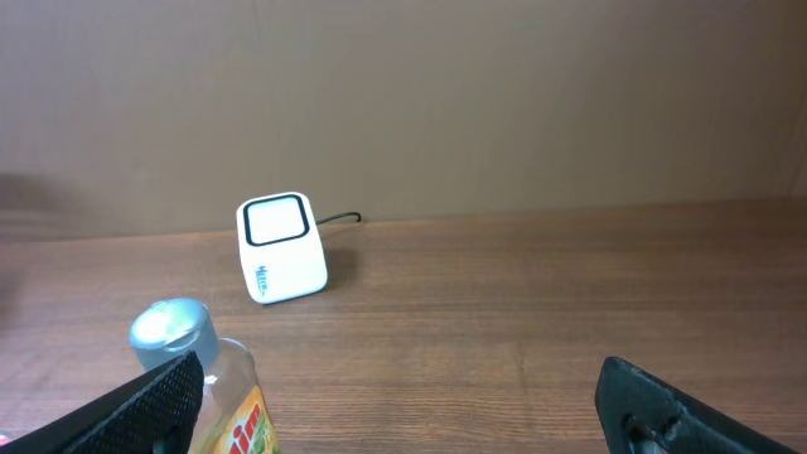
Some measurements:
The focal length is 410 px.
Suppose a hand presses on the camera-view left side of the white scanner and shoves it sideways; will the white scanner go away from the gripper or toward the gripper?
Toward the gripper
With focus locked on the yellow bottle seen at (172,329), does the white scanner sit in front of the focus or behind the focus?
Behind the focus
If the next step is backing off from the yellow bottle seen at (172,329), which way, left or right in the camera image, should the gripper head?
Right
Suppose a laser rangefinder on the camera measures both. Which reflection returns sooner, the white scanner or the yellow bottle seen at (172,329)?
The yellow bottle
